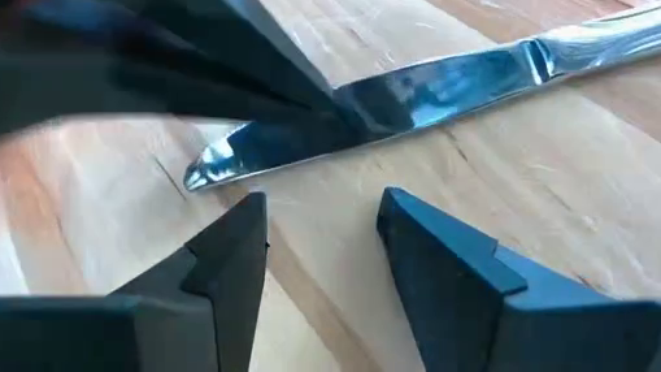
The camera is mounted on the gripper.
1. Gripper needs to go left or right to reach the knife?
right
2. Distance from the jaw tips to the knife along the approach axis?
0.9 cm
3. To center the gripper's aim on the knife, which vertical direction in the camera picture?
up
